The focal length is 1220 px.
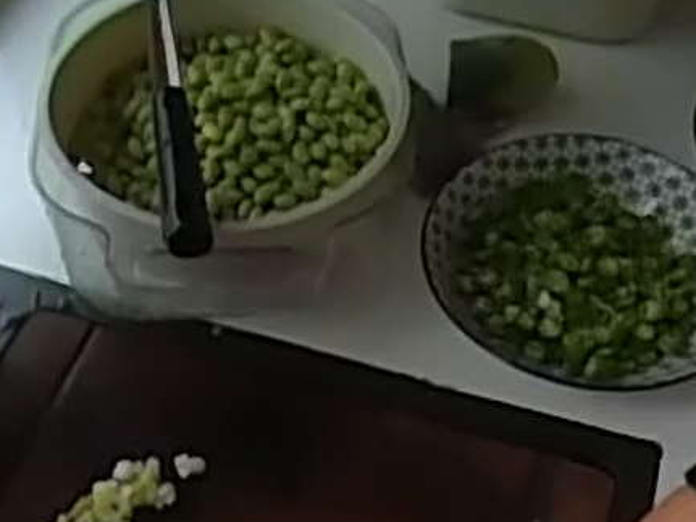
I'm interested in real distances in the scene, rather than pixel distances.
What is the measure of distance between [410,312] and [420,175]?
0.513ft

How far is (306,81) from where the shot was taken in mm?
773

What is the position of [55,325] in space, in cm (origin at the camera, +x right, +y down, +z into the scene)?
(-17.6, 3.9, 73.9)

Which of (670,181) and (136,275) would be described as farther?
(670,181)

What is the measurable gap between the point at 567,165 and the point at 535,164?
23mm

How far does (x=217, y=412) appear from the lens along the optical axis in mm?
695

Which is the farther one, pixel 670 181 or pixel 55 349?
pixel 670 181

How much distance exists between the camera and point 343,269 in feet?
2.226

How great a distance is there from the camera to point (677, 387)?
70.2 centimetres

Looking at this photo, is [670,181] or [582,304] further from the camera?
[670,181]

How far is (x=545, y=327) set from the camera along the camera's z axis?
725 millimetres

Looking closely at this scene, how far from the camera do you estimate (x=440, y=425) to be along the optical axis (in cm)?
70.1

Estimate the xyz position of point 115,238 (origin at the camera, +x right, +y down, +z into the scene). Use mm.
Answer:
(-127, -13, 672)

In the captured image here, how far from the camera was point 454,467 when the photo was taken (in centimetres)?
68.3

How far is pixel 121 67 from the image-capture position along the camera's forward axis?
2.622 ft

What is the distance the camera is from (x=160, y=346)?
737mm

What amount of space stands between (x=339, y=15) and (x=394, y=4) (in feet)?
0.809

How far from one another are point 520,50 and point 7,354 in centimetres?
41.2

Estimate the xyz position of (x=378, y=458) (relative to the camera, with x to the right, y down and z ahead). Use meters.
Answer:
(0.017, 0.109, 0.681)

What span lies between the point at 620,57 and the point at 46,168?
0.478m

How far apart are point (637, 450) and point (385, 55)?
29.0 cm
